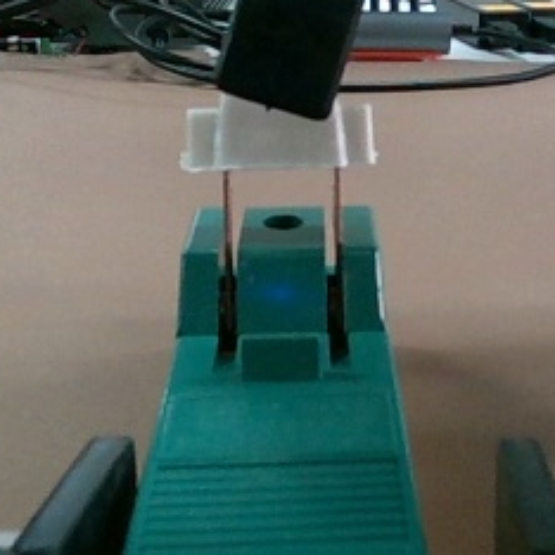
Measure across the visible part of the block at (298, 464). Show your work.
Real span: about 4.2 cm
Opposite edges: (145, 464), (413, 464)
Apparent span = 413 - 145 = 268 px
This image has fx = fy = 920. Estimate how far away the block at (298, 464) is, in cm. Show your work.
Depth = focal length * real span / apparent span = 920 * 4.2 / 268 = 14.4 cm
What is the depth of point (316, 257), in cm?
18.5
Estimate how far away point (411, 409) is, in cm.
22.1
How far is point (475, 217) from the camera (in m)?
0.350
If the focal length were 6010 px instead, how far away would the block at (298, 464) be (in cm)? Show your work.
Depth = focal length * real span / apparent span = 6010 * 4.2 / 268 = 94.2 cm
